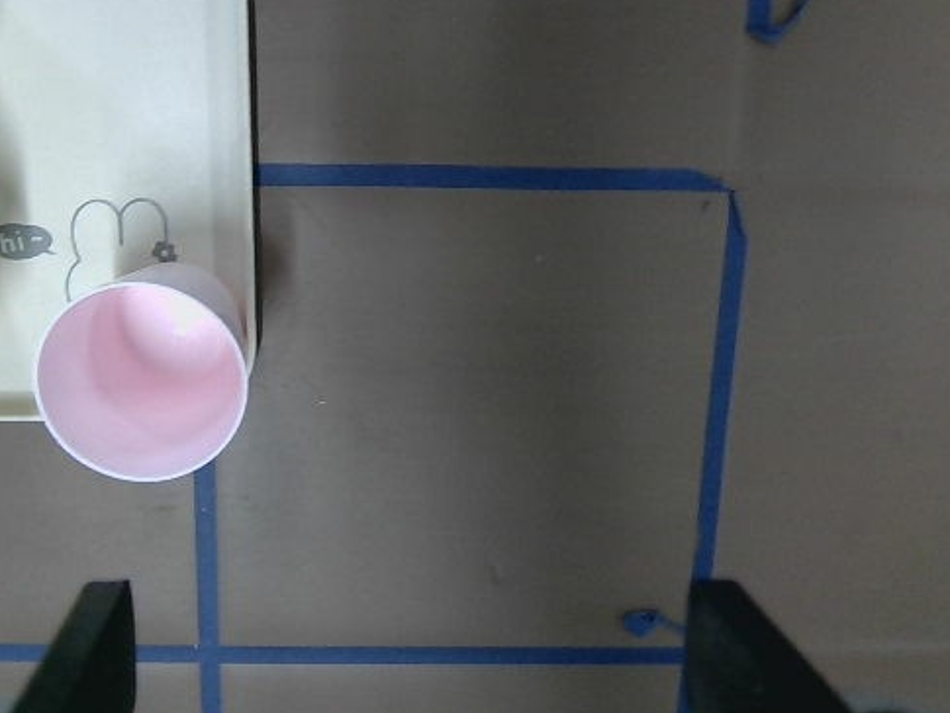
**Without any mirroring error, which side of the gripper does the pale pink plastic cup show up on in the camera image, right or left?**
left

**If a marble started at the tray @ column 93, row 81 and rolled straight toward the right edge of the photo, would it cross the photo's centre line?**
yes

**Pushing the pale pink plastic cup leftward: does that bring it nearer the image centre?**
no

